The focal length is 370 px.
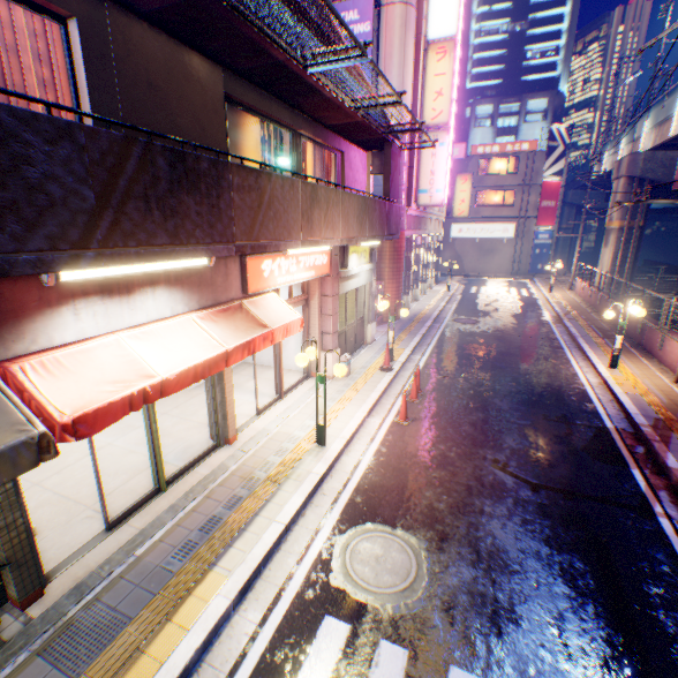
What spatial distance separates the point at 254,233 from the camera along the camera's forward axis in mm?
5544

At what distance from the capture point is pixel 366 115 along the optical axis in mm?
9118

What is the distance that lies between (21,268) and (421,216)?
21264 millimetres

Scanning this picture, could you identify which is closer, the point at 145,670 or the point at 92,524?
the point at 145,670

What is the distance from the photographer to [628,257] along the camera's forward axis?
25.5 metres

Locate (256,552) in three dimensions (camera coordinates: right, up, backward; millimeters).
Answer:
(-1215, -3126, -5372)

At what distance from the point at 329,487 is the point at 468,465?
3018 mm

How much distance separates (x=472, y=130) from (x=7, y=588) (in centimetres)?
7248

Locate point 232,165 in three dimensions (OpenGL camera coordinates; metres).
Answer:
(-1.45, 2.34, -4.92)

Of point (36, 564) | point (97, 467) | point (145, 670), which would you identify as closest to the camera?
point (145, 670)

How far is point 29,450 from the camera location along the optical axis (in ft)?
10.8

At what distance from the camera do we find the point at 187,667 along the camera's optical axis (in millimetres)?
4008

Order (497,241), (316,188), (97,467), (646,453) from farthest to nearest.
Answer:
(497,241)
(646,453)
(316,188)
(97,467)

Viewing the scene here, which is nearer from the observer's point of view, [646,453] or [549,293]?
[646,453]

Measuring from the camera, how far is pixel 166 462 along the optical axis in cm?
739

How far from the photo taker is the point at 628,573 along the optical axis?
546 cm

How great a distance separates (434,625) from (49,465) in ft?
24.7

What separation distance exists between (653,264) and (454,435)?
48.2m

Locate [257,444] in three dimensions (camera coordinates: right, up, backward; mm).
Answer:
(-1805, -2324, -8084)

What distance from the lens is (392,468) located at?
769cm

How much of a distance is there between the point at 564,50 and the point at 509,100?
8657mm

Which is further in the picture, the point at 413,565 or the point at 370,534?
the point at 370,534

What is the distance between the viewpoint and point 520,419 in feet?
32.2
